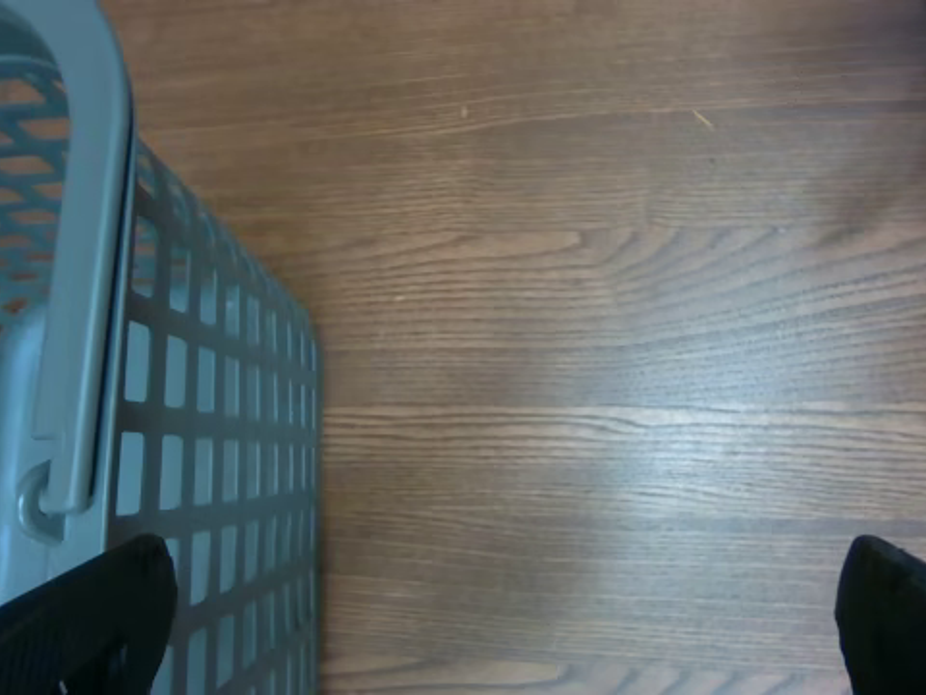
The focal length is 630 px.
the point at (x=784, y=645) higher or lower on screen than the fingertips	lower
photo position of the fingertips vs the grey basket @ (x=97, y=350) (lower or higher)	lower
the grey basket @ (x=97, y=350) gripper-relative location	3.9 in left; 0.1 in up; 2.7 in forward
